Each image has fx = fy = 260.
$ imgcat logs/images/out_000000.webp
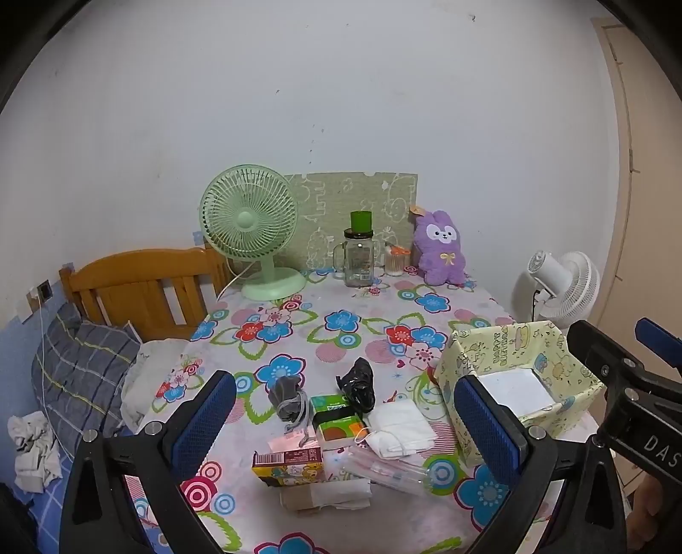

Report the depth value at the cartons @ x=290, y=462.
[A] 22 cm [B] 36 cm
[A] 22 cm
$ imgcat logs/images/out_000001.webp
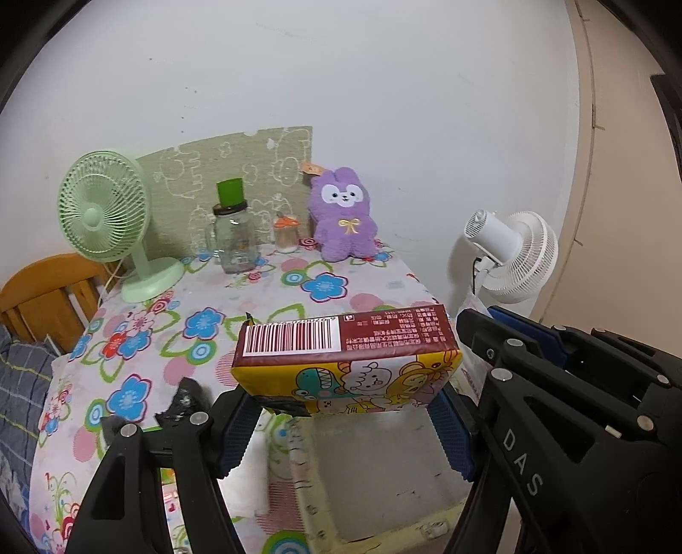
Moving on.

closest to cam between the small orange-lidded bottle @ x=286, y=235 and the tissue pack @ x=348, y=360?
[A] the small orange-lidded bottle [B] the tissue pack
[B] the tissue pack
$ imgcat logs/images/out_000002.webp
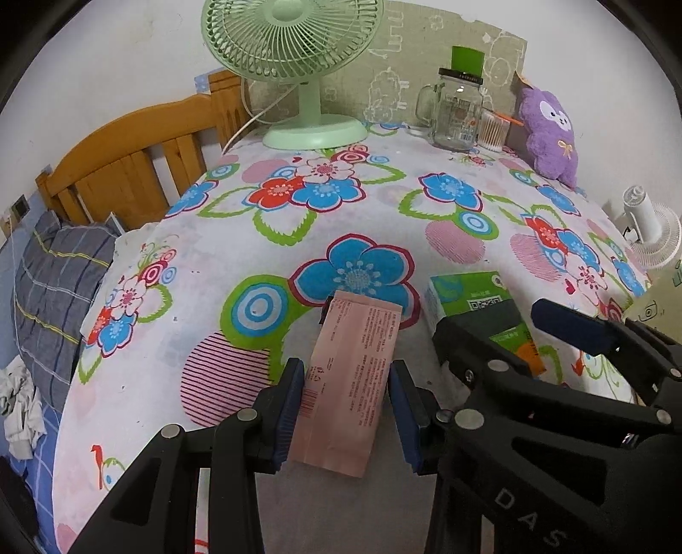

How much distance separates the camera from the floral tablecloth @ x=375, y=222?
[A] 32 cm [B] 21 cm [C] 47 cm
[B] 21 cm
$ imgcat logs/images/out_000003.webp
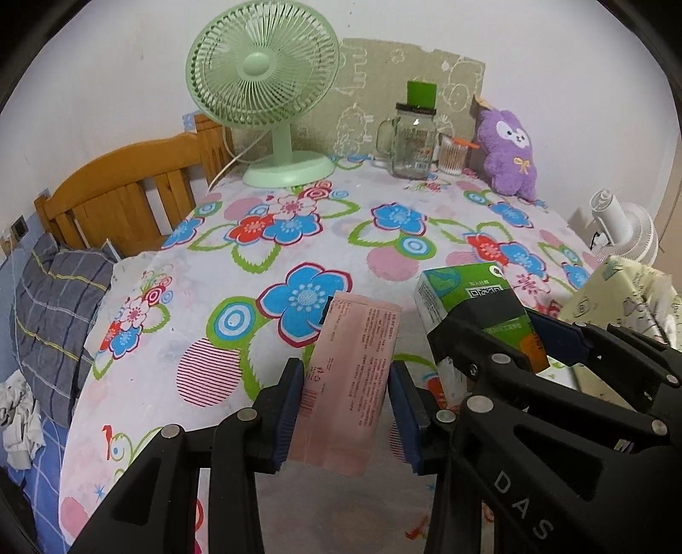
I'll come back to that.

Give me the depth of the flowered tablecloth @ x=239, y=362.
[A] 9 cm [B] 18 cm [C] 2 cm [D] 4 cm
[B] 18 cm
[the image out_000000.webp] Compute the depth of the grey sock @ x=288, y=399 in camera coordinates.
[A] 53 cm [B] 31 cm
[B] 31 cm
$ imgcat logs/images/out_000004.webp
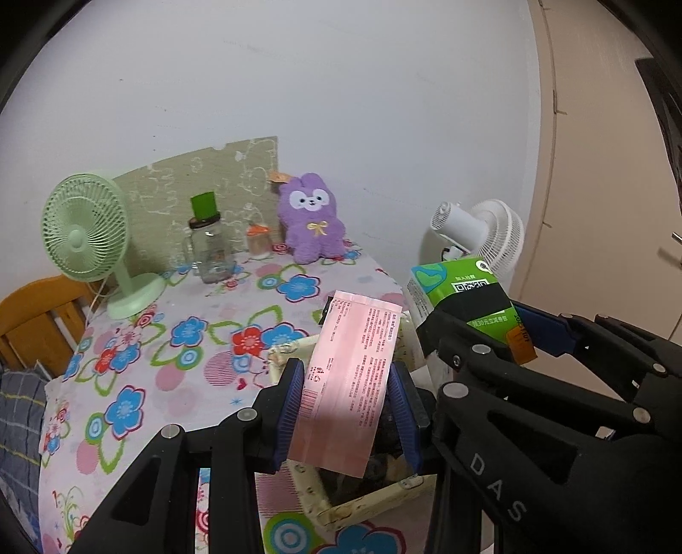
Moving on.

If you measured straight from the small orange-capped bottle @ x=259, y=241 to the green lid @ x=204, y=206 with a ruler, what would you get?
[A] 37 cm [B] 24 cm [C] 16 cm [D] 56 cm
[C] 16 cm
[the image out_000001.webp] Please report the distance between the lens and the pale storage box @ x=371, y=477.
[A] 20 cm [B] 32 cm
[A] 20 cm
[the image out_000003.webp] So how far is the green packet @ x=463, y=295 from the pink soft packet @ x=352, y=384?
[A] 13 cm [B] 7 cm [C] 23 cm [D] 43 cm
[B] 7 cm
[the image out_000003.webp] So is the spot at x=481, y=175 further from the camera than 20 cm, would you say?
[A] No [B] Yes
[B] Yes
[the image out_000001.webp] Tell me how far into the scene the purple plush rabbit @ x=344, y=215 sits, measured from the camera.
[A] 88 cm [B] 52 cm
[B] 52 cm
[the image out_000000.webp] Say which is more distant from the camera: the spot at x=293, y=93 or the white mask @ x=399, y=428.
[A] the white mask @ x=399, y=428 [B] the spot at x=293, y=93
[B] the spot at x=293, y=93
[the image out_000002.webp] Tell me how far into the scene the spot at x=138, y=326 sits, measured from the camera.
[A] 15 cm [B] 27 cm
[A] 15 cm
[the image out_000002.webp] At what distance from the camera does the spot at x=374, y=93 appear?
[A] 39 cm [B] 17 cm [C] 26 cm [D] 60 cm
[A] 39 cm
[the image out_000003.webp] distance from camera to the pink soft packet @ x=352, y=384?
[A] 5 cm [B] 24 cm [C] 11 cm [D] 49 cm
[C] 11 cm
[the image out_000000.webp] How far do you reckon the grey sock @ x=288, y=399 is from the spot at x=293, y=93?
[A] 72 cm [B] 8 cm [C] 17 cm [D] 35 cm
[A] 72 cm
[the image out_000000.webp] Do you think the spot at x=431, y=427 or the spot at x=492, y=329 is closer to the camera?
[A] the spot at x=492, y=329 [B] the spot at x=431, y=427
[B] the spot at x=431, y=427
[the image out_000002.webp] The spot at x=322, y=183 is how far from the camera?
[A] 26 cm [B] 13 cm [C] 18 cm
[A] 26 cm
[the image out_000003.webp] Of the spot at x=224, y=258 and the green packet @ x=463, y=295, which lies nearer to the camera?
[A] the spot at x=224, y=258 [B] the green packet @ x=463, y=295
[B] the green packet @ x=463, y=295
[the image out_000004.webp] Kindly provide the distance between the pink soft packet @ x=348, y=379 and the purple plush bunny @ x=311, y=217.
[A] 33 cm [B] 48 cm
[B] 48 cm
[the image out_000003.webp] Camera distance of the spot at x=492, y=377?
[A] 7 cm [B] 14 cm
[A] 7 cm
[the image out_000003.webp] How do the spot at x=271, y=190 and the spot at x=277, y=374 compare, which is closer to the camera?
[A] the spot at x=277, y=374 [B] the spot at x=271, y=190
[A] the spot at x=277, y=374
